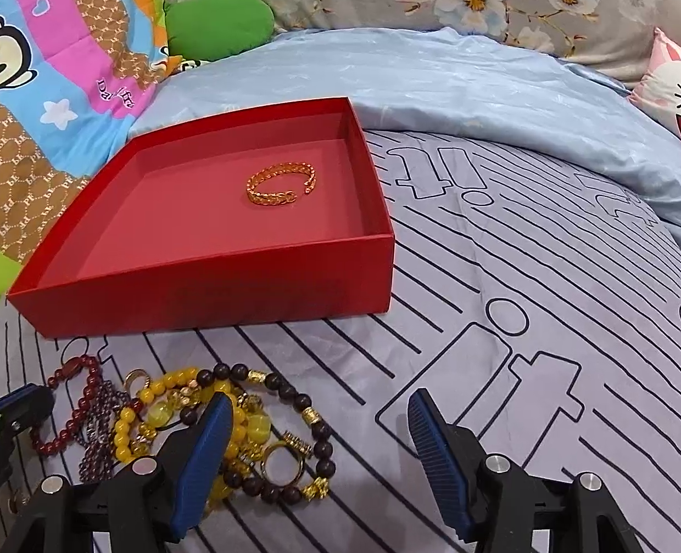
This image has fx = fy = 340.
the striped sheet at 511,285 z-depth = 19 centimetres
